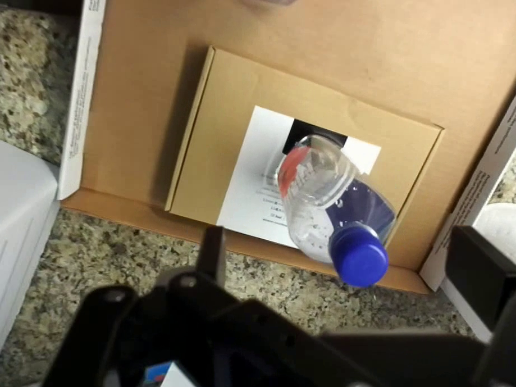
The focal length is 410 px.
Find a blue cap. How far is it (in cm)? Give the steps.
Pixel: (358, 254)
Edges: (343, 228), (374, 284)
Size in the image = sqrt((374 - 343)**2 + (284 - 228)**2) = 64 px
Physical size ~ 3.6 cm
Distance = focal length * physical size / size in the image = 410 * 3.6 / 64 = 23.1 cm
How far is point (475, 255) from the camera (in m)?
0.140
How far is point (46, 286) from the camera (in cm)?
47.0
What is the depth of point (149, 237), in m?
0.452
